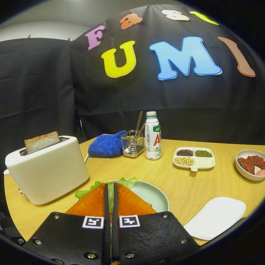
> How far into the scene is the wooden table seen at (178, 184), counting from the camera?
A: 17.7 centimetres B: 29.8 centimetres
B
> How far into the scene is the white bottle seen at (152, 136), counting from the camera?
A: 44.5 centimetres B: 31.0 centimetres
A
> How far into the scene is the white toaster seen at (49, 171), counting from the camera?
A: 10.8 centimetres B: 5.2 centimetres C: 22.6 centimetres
C
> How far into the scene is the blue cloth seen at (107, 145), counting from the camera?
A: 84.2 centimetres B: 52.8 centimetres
B
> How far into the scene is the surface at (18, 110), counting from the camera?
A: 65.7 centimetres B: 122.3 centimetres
A
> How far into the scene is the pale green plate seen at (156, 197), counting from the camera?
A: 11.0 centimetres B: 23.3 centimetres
B
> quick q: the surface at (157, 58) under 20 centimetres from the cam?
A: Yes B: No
B
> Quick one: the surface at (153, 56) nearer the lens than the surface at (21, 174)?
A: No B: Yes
A
